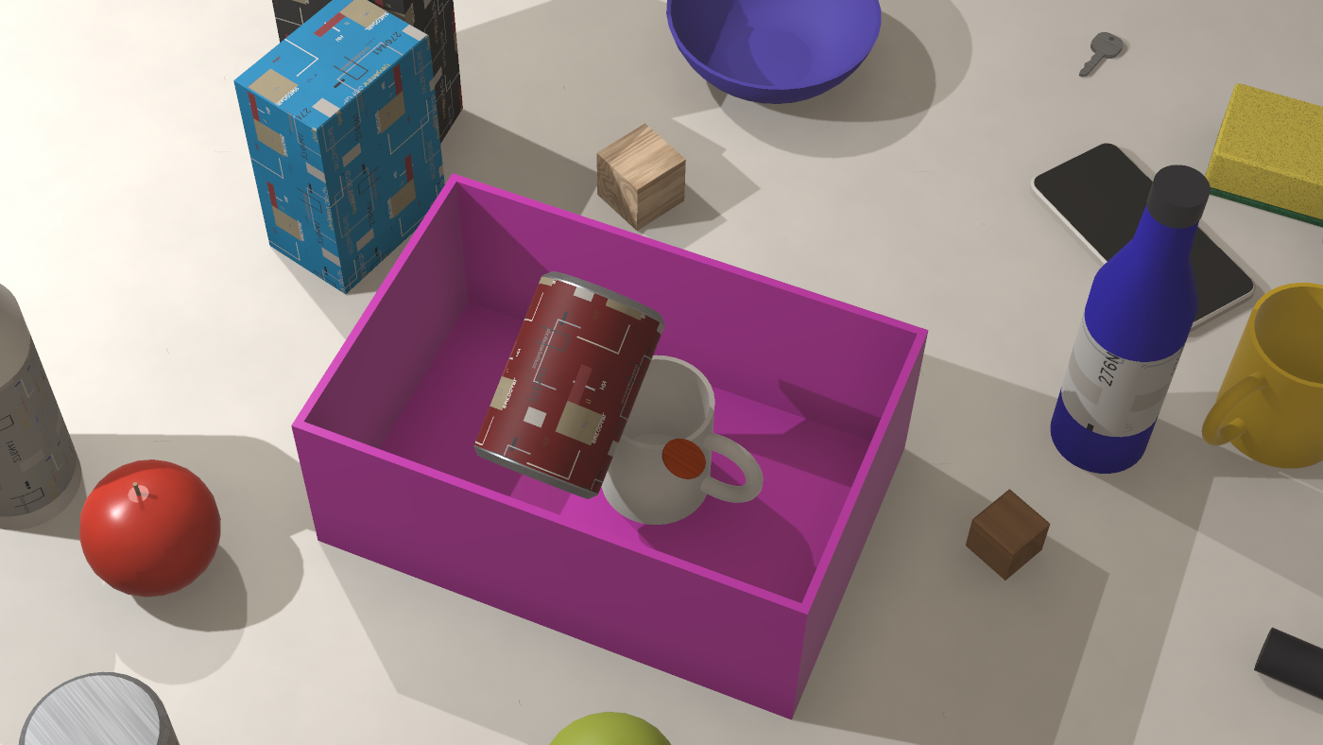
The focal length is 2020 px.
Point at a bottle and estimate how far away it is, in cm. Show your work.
Location: (1133, 332)
Edge pixels: (1087, 301), (1188, 335)
Span in pixels = √((1188 − 1087)² + (335 − 301)²) = 107 px
Real span ≈ 5.9 cm
Distance = focal length × real span / span in pixels = 2020 × 5.9 / 107 = 111.4 cm
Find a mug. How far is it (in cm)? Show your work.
Location: (1267, 394)
Edge pixels: (1262, 296), (1262, 462)
Span in pixels = 462 − 296 = 166 px
Real span ≈ 10.3 cm
Distance = focal length × real span / span in pixels = 2020 × 10.3 / 166 = 125.3 cm
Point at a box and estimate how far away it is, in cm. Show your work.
Location: (343, 139)
Edge pixels: (253, 165), (437, 125)
Span in pixels = √((437 − 253)² + (165 − 125)²) = 188 px
Real span ≈ 11.9 cm
Distance = focal length × real span / span in pixels = 2020 × 11.9 / 188 = 127.9 cm
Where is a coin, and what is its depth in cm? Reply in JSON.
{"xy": [683, 459], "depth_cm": 113.6}
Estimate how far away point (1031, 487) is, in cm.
123.2
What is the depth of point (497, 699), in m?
1.142
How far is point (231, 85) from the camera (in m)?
1.419
